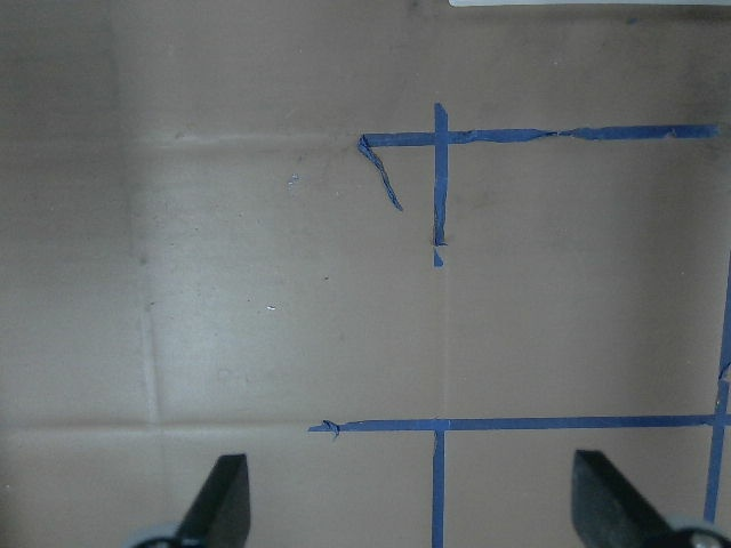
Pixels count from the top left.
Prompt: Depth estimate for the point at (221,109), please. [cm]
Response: The point at (221,109) sits about 42 centimeters away.

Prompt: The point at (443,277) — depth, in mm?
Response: I'd estimate 436 millimeters.

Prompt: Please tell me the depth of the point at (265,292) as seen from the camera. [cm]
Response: The depth is 44 centimeters.

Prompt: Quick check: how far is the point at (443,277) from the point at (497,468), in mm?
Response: Close to 177 millimeters.

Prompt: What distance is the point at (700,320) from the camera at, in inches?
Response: That's 17 inches.

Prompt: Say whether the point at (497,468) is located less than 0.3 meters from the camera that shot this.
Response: no

